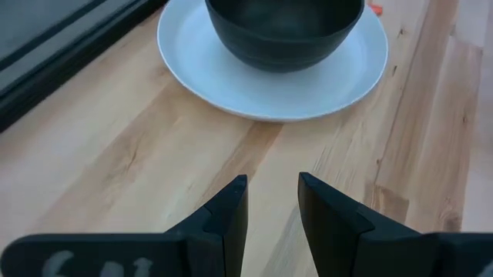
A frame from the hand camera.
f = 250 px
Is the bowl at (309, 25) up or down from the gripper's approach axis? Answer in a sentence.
It's up in the gripper's frame.
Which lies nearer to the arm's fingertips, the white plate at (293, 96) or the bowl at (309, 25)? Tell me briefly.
Nearer: the white plate
